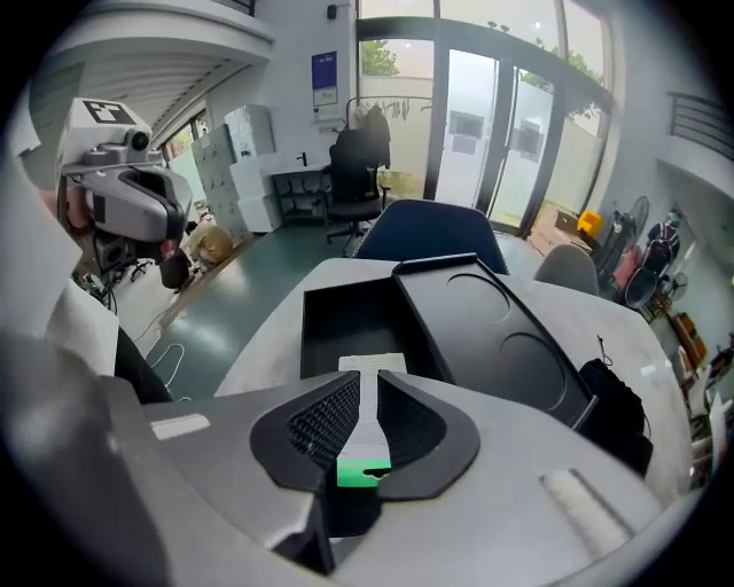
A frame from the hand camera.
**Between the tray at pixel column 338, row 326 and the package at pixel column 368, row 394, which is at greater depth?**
The tray

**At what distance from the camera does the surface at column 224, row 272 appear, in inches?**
65.0 in

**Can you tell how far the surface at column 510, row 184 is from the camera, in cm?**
171.4 cm

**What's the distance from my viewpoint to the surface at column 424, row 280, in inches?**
8.5 in

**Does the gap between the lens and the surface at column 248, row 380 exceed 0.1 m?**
Yes

